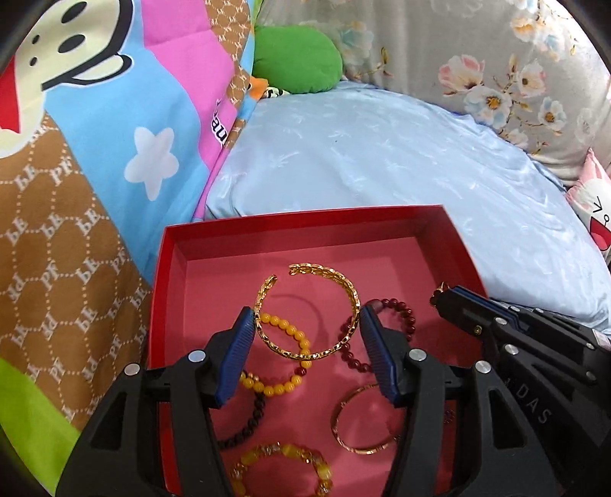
Between the point at (164, 103) and the point at (229, 183), the greater distance from the camera belongs to the point at (229, 183).
Depth comparison of the point at (113, 340) and the point at (219, 188): the farther is the point at (219, 188).
Taking depth into account, the point at (229, 183) and the point at (164, 103) are 0.123 meters apart.
Checking the point at (136, 123) against the point at (373, 280), the one with less depth is the point at (136, 123).
From the lens, the point at (418, 118) is about 0.566 meters away.
Between the point at (418, 118) and the point at (219, 188), the distance is 0.627 meters.
